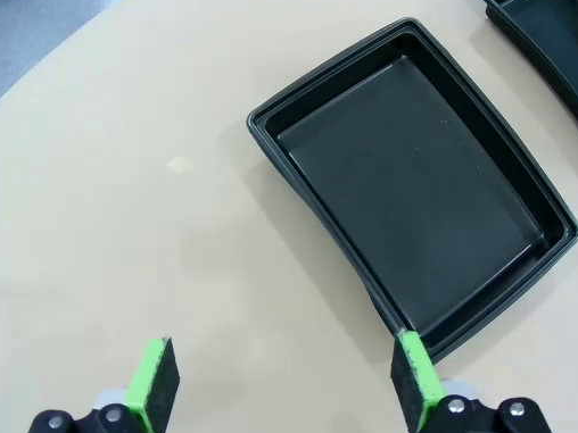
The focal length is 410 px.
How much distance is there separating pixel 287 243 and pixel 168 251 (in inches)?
3.23

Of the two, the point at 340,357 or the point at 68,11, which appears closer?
the point at 340,357

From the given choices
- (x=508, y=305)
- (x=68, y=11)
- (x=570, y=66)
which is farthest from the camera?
(x=68, y=11)

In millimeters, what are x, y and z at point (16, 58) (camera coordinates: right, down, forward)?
(-1126, -655, 1345)

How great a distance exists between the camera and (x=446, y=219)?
257mm

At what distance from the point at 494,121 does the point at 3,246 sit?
38.9cm

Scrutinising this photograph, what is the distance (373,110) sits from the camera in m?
0.275

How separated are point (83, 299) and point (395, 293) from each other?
0.221 metres

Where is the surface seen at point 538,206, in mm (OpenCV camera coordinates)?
(166, -7, 239)

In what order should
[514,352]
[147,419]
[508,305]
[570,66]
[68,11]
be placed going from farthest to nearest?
1. [68,11]
2. [570,66]
3. [514,352]
4. [508,305]
5. [147,419]

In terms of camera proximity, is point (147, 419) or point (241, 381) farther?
point (241, 381)

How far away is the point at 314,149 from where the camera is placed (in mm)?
275

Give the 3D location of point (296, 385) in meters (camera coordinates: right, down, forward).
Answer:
(0.005, 0.109, 0.249)

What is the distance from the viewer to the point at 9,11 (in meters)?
1.400

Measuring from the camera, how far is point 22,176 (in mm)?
300

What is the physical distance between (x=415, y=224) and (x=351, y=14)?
0.171m

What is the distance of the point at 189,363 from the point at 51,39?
1.609 metres

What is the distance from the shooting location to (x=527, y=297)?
243mm

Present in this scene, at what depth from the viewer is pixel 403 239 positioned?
0.258m

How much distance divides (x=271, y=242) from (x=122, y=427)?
7.37 inches

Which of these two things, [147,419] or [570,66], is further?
[570,66]

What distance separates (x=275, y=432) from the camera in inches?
9.63

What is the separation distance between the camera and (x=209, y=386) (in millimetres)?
254
